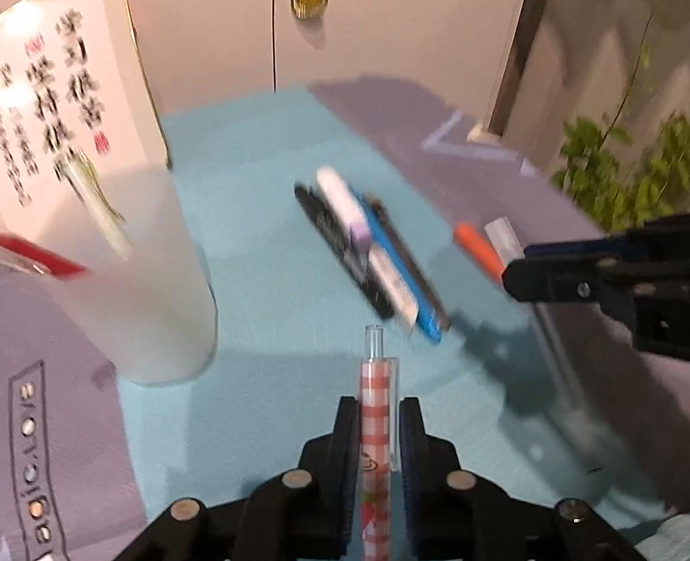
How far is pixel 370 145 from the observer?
344 millimetres

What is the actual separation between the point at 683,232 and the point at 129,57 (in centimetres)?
41.4

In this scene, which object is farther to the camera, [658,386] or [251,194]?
[251,194]

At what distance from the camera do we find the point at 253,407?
6.99 inches

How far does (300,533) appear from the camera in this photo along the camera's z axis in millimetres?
61

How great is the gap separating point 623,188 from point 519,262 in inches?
23.79

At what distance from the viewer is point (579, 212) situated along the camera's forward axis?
301 millimetres

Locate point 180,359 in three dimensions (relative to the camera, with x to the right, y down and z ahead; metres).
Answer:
(-0.087, 0.039, 0.175)

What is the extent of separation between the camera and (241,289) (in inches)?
8.97

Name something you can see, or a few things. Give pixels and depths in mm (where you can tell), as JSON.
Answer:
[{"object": "frosted white cup", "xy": [143, 286], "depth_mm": 131}, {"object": "red-checked pen", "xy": [376, 501], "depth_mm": 103}, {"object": "round table", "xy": [60, 465]}, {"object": "medal", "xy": [309, 2]}]

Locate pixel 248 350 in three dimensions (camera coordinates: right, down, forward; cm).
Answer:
(-5.5, 3.8, 20.0)

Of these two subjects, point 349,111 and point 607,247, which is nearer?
point 607,247

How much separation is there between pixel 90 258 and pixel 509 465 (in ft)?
0.776

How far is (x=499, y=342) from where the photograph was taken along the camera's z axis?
0.675ft

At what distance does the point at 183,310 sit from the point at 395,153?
0.253m

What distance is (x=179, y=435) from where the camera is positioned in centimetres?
16.5

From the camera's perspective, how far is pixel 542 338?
0.207 m

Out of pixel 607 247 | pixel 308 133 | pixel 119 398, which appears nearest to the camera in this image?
pixel 607 247
